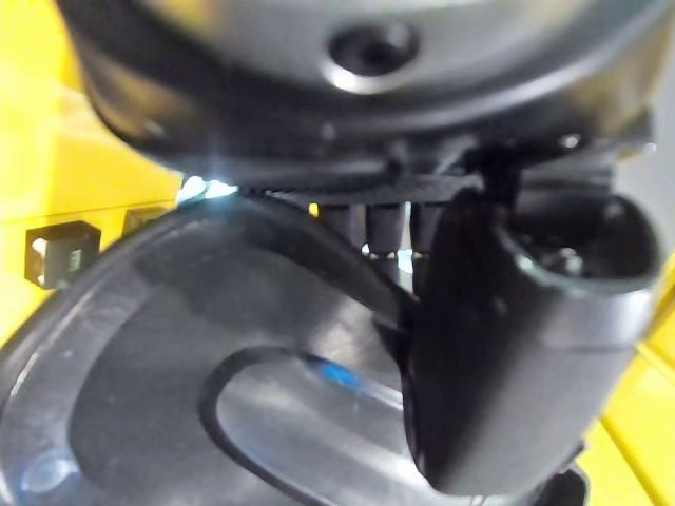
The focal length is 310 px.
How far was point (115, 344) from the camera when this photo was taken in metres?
0.09

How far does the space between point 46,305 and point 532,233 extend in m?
0.11

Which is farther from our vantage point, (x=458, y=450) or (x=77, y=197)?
(x=77, y=197)

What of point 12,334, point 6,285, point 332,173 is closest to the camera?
point 332,173

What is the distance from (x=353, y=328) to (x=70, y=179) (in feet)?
2.67

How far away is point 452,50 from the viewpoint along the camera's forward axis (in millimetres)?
39

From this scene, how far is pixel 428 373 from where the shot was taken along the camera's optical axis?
0.07 m

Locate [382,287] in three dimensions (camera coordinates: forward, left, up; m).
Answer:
(0.082, -0.008, -0.004)

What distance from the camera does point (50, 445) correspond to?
86 millimetres

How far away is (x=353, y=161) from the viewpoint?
5.1 cm

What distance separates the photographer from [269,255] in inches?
3.23

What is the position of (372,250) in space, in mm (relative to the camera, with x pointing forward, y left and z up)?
(122, -8, 8)

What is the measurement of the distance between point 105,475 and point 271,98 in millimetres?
120

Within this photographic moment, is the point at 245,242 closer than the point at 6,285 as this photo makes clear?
Yes

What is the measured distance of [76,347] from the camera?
82 mm

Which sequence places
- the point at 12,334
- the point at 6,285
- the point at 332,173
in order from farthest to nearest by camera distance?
the point at 6,285, the point at 12,334, the point at 332,173

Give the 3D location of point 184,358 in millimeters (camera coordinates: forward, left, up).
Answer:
(96, 51, -27)

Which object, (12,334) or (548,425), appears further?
(12,334)

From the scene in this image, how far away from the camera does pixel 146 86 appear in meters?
0.04

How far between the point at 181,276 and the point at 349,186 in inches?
2.16

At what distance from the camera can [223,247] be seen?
8.1 centimetres

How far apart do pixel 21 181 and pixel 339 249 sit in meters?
0.77

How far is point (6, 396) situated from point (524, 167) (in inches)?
4.87
